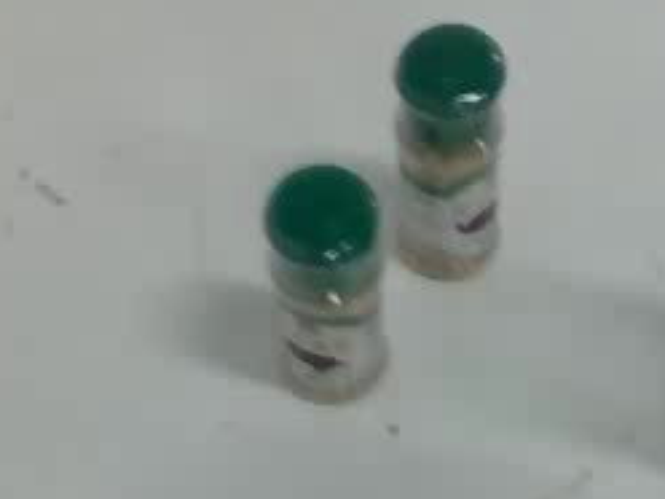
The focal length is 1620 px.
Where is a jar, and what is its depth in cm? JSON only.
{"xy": [451, 73], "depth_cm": 52.7}
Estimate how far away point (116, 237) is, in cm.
62.3
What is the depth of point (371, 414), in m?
0.59
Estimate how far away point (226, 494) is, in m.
0.58
